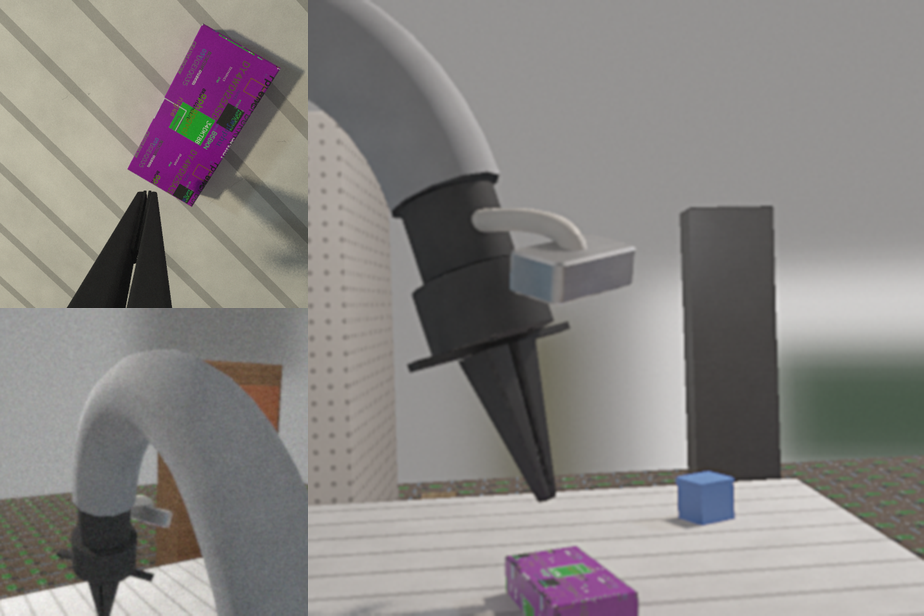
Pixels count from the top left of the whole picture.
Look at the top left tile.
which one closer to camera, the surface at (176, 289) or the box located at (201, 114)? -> That's the box located at (201, 114).
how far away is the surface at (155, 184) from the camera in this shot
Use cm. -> Approximately 18.6 centimetres.
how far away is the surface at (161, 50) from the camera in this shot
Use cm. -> About 18.5 centimetres from the camera.
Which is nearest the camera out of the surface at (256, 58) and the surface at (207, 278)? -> The surface at (256, 58) is closer.
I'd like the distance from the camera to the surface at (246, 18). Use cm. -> The camera is 16.6 centimetres from the surface at (246, 18).
